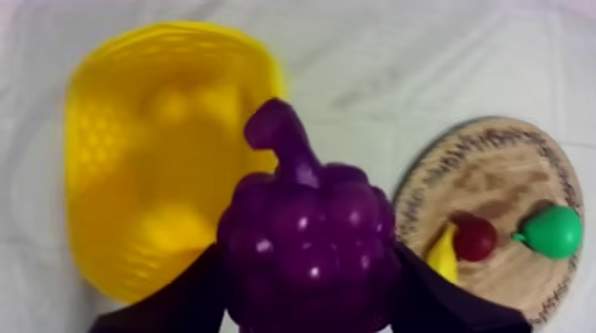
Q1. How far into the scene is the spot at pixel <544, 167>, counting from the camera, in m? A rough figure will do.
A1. 0.37m

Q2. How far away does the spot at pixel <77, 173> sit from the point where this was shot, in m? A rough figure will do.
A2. 0.25m

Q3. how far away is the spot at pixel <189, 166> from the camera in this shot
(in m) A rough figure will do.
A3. 0.35m

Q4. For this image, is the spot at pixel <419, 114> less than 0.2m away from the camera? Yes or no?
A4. no

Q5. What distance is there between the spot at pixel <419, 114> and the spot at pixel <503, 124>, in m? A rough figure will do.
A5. 0.11m

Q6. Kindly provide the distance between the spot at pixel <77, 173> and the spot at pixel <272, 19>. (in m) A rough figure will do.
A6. 0.26m

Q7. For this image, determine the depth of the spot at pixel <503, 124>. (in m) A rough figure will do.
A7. 0.36m

